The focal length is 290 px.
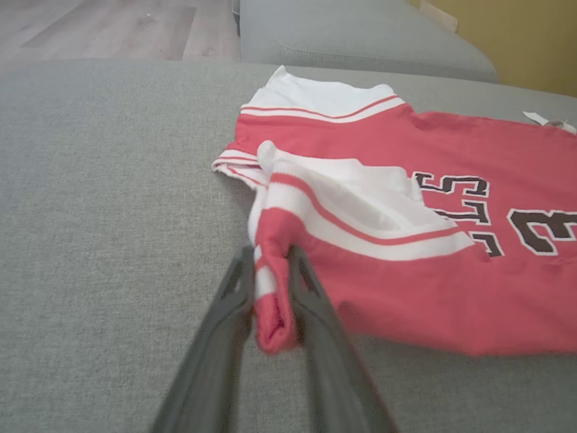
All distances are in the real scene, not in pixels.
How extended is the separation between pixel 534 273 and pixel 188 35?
1.839m

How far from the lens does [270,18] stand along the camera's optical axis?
2.327ft

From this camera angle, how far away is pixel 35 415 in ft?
0.371

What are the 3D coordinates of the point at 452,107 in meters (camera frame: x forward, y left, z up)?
(0.352, -0.188, 0.125)

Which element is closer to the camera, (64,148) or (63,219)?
(63,219)

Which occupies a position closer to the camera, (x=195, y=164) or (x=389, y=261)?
(x=389, y=261)

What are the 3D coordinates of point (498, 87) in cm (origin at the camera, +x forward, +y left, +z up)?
(45.7, -31.4, 19.3)

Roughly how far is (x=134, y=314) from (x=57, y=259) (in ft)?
0.195

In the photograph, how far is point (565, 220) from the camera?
237mm

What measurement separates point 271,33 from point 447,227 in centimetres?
63.2

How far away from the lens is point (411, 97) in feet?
1.176

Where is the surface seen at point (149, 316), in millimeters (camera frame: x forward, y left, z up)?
(146, 72, -52)

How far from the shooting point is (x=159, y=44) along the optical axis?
1.424 m

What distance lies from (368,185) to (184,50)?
61.23 inches

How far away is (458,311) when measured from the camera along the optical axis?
149 millimetres

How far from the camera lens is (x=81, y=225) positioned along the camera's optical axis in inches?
6.77

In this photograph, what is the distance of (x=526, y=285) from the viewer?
18.2cm

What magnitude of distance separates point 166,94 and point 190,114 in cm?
5.0

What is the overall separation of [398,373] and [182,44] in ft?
5.611

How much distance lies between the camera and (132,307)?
0.483 feet

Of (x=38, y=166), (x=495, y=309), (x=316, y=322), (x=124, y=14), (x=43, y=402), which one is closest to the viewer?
(x=316, y=322)

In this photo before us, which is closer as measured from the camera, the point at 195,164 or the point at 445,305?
the point at 445,305

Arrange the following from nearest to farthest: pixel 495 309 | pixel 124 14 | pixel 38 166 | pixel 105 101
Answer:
pixel 495 309, pixel 38 166, pixel 105 101, pixel 124 14
